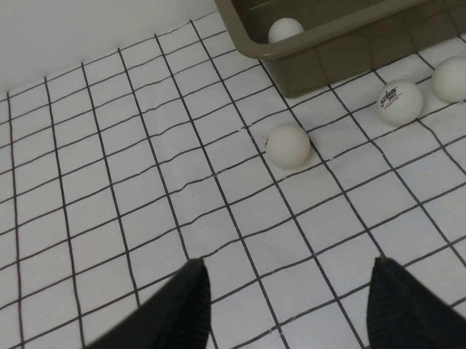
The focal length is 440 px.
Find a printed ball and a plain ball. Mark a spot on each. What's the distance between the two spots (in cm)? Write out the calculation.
Printed ball: at (400, 102), depth ≈ 37.9 cm
Plain ball: at (287, 145), depth ≈ 37.6 cm
Offset in the image plane ≈ 10.5 cm
Depth offset = 37.9 - 37.6 = 0.3 cm
Straight-line distance = sqrt(offset in the image plane^2 + depth offset^2) = sqrt(10.5^2 + 0.3^2) = 10.5 cm
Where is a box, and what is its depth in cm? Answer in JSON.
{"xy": [355, 54], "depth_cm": 41.4}
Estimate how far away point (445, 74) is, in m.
0.392
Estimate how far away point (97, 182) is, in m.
0.428
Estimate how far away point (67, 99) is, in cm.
50.3
